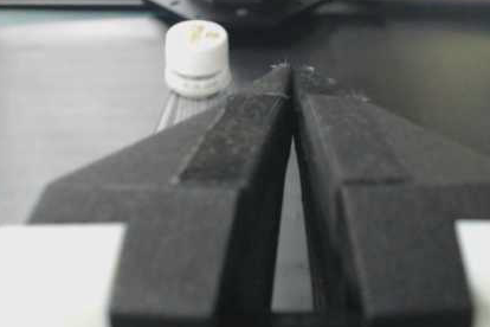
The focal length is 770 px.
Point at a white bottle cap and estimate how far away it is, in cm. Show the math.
Position in the image: (198, 70)
Opposite edges: (197, 20), (197, 97)
Size in the image = 97 − 20 = 77 px
True size ≈ 3.3 cm
Depth = focal length × true size / size in the image = 770 × 3.3 / 77 = 33.0 cm
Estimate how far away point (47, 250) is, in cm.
7.7
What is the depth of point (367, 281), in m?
0.077
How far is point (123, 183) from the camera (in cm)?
8.9
